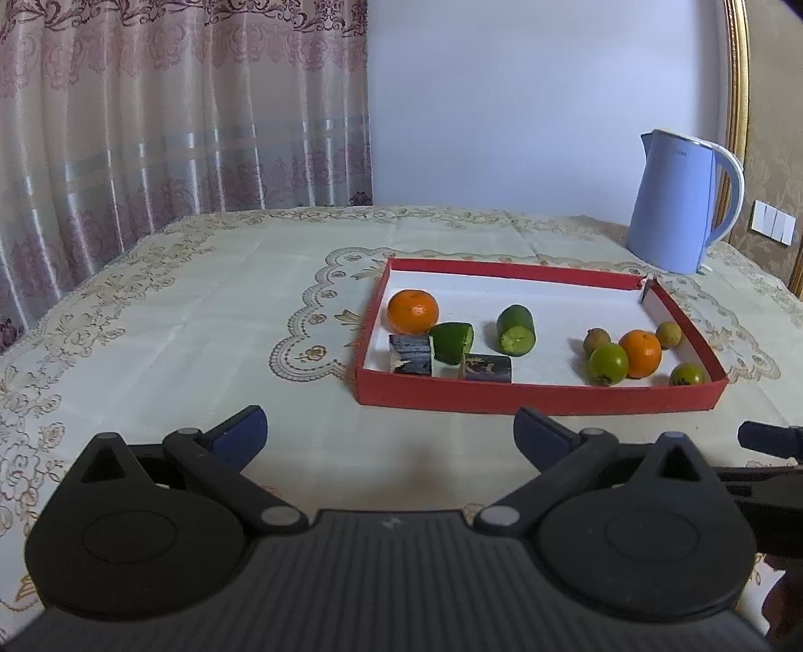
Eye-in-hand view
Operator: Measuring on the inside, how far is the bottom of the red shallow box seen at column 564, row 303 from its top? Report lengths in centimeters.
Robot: Around 3.1 cm.
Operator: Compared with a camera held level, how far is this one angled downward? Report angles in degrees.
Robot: Around 33°.
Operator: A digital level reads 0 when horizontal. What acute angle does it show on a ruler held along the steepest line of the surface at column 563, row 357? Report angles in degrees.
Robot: Around 1°.
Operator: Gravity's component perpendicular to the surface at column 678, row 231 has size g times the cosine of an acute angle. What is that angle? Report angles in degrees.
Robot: Around 82°.
